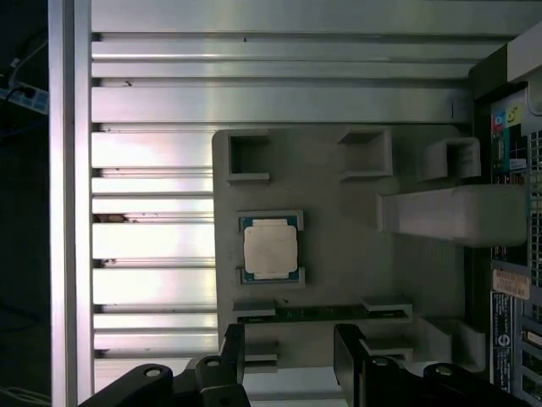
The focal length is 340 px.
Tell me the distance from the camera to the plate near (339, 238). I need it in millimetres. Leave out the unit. 289
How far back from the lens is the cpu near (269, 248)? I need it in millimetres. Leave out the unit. 274
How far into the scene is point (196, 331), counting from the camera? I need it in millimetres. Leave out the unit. 295
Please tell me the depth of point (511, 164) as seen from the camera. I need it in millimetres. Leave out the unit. 259
